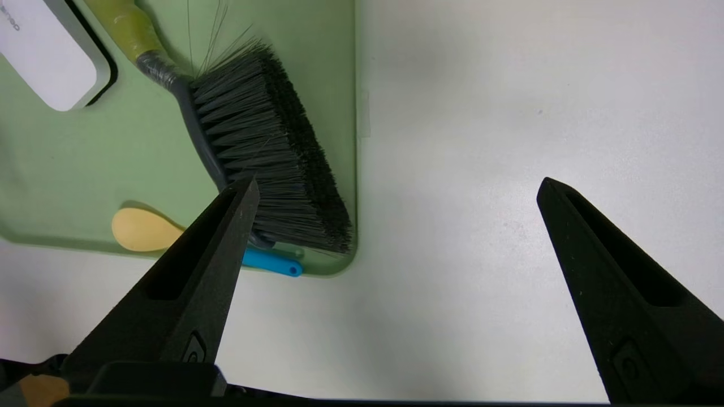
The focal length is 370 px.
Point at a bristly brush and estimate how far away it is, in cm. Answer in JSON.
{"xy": [242, 109], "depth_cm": 23.5}
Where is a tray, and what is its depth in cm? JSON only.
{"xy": [99, 159], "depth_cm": 32.2}
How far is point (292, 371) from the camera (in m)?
0.345
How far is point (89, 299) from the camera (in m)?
0.373
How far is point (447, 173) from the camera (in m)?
0.267
